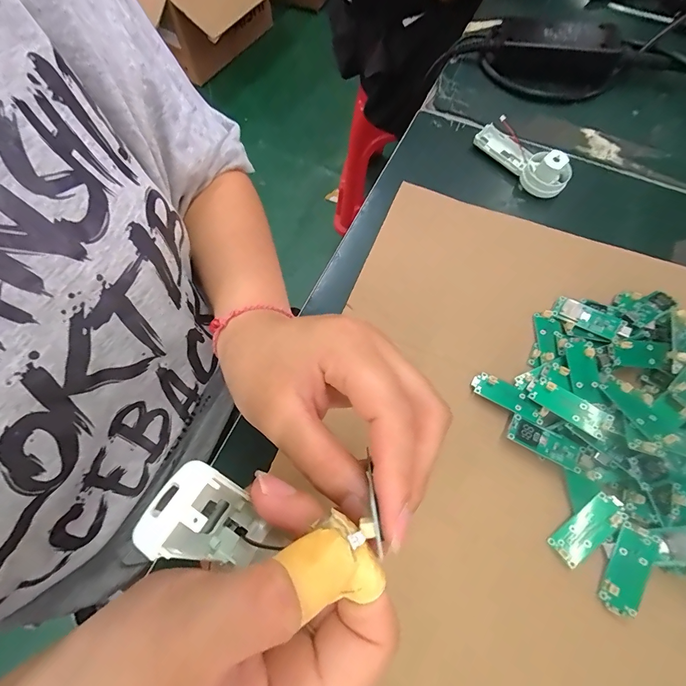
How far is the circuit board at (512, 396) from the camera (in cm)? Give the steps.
Edges: (473, 378), (554, 421)
Actual size ≈ 6.4 cm
Size in pixels = √((554 − 473)² + (421 − 378)²) = 92 px
Focal length ≈ 360 px
Depth = focal length × actual size / size in pixels = 360 × 6.4 / 92 = 25.0 cm
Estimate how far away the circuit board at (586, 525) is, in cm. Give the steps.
Edges: (558, 555), (620, 500)
Actual size ≈ 5.1 cm
Size in pixels = √((620 − 558)² + (555 − 500)²) = 83 px
Depth = focal length × actual size / size in pixels = 360 × 5.1 / 83 = 22.1 cm
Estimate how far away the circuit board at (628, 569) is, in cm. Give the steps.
Edges: (644, 530), (612, 612)
Actual size ≈ 5.2 cm
Size in pixels = √((644 − 612)² + (612 − 530)²) = 88 px
Depth = focal length × actual size / size in pixels = 360 × 5.2 / 88 = 21.3 cm
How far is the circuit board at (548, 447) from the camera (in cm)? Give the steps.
Edges: (508, 424), (578, 460)
Actual size ≈ 5.2 cm
Size in pixels = √((578 − 508)² + (460 − 424)²) = 79 px
Depth = focal length × actual size / size in pixels = 360 × 5.2 / 79 = 23.7 cm
